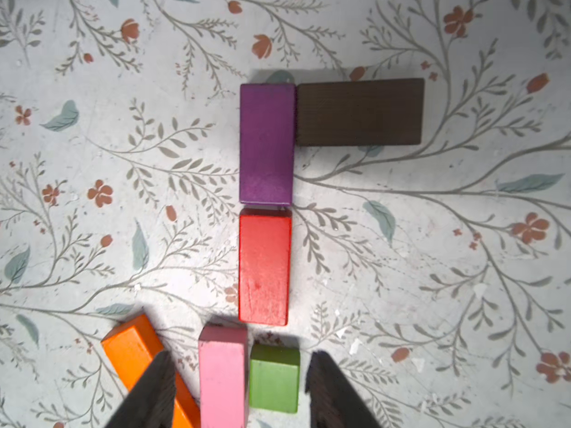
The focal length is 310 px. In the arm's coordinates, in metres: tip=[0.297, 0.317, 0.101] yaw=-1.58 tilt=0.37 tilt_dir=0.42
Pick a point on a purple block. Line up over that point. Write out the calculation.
Purple block: at (266, 99)
Spot straight below the gripper: (270, 271)
Gap right in the picture ≈ -0.003 m
Gap up in the picture ≈ 0.086 m
Picture right, in the arm's axes = (cos(yaw), sin(yaw)) = (cos(-1.58), sin(-1.58)) = (-0.009, -1.000)
Picture up, in the arm's axes = (-sin(yaw), cos(yaw)) = (1.000, -0.009)
Move = gap right × picture right + gap up × picture up = -0.003 × (-0.009, -1.000) + 0.086 × (1.000, -0.009) = (0.086, 0.002) m
New position = tip + move = (0.297, 0.317) + (0.086, 0.002) = (0.383, 0.319) m
Distance to move = √(0.086² + 0.002²) = 0.086 m
Lined up before the move (within 0.02 m)? 0.086 ≥ 0.02, so no
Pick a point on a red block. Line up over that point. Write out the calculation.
Red block: at (266, 227)
Spot straight below the gripper: (270, 271)
Gap right in the picture ≈ -0.002 m
Gap up in the picture ≈ 0.024 m
Picture right, in the arm's axes = (cos(yaw), sin(yaw)) = (cos(-1.58), sin(-1.58)) = (-0.009, -1.000)
Picture up, in the arm's axes = (-sin(yaw), cos(yaw)) = (1.000, -0.009)
Move = gap right × picture right + gap up × picture up = -0.002 × (-0.009, -1.000) + 0.024 × (1.000, -0.009) = (0.024, 0.002) m
New position = tip + move = (0.297, 0.317) + (0.024, 0.002) = (0.321, 0.319) m
Distance to move = √(0.024² + 0.002²) = 0.024 m
Lined up before the move (within 0.02 m)? 0.024 ≥ 0.02, so no
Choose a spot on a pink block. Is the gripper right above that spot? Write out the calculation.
Pink block: at (220, 341)
Spot straight below the gripper: (270, 271)
Gap right in the picture ≈ -0.029 m
Gap up in the picture ≈ -0.043 m
Picture right, in the arm's axes = (cos(yaw), sin(yaw)) = (cos(-1.58), sin(-1.58)) = (-0.009, -1.000)
Picture up, in the arm's axes = (-sin(yaw), cos(yaw)) = (1.000, -0.009)
Move = gap right × picture right + gap up × picture up = -0.029 × (-0.009, -1.000) + (-0.043) × (1.000, -0.009) = (-0.043, 0.029) m
New position = tip + move = (0.297, 0.317) + (-0.043, 0.029) = (0.254, 0.346) m
Distance to move = √((-0.043)² + 0.029²) = 0.052 m
Lined up (within 0.02 m)? 0.052 ≥ 0.02, so no
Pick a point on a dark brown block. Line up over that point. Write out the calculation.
Dark brown block: at (346, 113)
Spot straight below the gripper: (270, 271)
Gap right in the picture ≈ 0.036 m
Gap up in the picture ≈ 0.079 m
Picture right, in the arm's axes = (cos(yaw), sin(yaw)) = (cos(-1.58), sin(-1.58)) = (-0.009, -1.000)
Picture up, in the arm's axes = (-sin(yaw), cos(yaw)) = (1.000, -0.009)
Move = gap right × picture right + gap up × picture up = 0.036 × (-0.009, -1.000) + 0.079 × (1.000, -0.009) = (0.079, -0.037) m
New position = tip + move = (0.297, 0.317) + (0.079, -0.037) = (0.376, 0.280) m
Distance to move = √(0.079² + (-0.037)²) = 0.087 m
Lined up before the move (within 0.02 m)? 0.087 ≥ 0.02, so no
